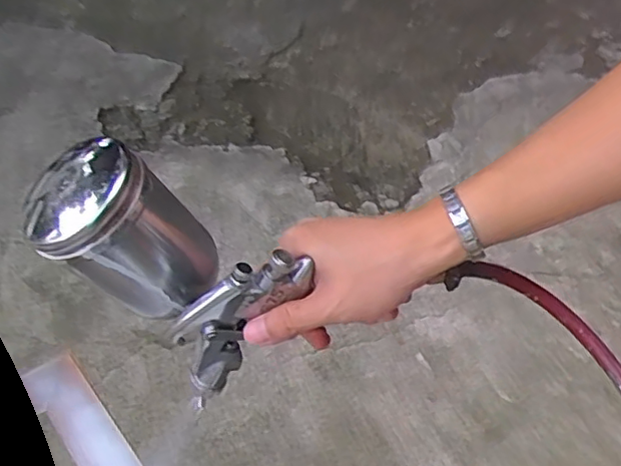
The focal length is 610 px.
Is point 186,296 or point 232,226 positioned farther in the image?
point 232,226

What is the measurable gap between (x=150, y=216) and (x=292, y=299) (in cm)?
10.0

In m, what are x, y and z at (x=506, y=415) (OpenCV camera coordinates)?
(0.343, 0.319, 1.067)

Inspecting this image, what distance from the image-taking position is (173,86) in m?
1.760

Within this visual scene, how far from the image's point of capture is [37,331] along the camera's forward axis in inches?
45.39

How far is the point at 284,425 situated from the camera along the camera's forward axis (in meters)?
1.026

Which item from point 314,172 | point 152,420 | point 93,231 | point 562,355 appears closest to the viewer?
point 93,231

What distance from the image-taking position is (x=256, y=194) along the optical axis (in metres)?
1.452

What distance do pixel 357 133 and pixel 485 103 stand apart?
1.469 feet

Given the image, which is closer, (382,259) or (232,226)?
(382,259)

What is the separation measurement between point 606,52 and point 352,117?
1064 mm

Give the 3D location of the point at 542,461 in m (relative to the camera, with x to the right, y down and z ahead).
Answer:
(0.384, 0.378, 1.009)

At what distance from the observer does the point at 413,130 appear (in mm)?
1711

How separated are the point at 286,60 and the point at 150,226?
5.448 feet

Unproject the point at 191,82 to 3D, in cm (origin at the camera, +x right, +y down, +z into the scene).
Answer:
(-34.4, -43.6, 177.1)

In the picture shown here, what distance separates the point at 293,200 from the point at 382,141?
0.351m

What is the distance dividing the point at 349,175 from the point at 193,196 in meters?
0.387

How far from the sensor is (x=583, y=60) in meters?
2.065

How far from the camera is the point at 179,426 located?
1.019 meters

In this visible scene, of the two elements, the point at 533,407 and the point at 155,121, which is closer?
the point at 533,407

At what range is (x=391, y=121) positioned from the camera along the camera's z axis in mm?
1736

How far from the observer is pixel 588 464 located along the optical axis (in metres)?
1.012

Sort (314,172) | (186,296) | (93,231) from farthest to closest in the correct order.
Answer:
1. (314,172)
2. (186,296)
3. (93,231)
